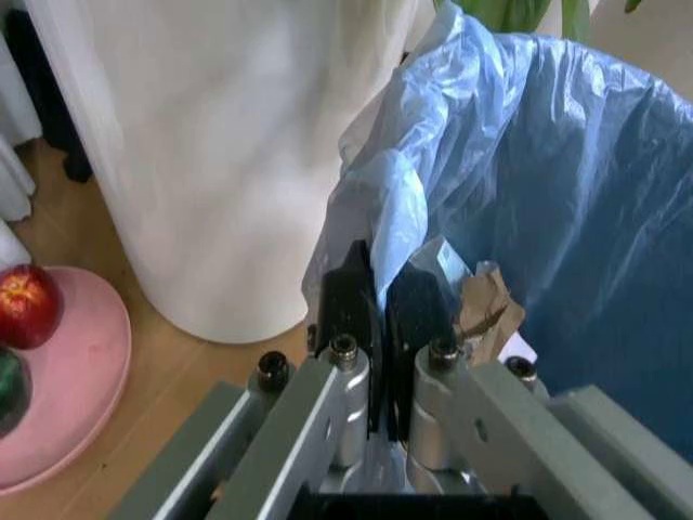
1. Is point <587, 376> more than 190 millimeters from where the picture was taken?
Yes.
2. Nearer to camera: point <433, 46>, or point <296, 22>?
point <433, 46>
3. Which is farther out, point <160, 195> or point <623, 109>?
point <160, 195>
4. Point <499, 82> is less than 100 millimeters from camera, true?
No.
5. From this vantage point, how far off is point <275, 235> (millimeters)? Digits only.
376
6. How far apart, point to point, are point <623, 109> and point <275, 235> (millimeters)? Digits only.
295
7. What's the length of the vector from point <499, 82> to point <160, 195> (millimeters)? Digits only.
306
